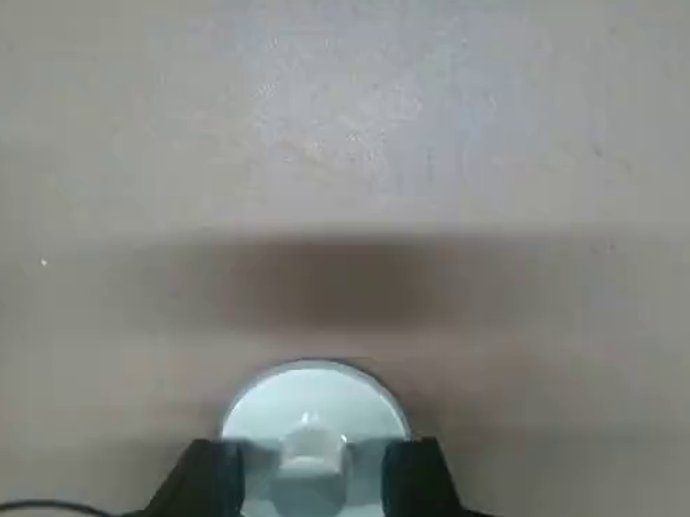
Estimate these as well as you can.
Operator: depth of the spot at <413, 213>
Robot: ~16.4 centimeters
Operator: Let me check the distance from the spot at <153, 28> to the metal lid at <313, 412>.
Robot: ~12.2 centimeters
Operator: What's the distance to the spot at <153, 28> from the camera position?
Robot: ~16.1 centimeters
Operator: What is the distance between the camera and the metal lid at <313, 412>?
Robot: ~16.2 centimeters
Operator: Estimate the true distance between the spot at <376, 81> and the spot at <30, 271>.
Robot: ~12.1 centimeters
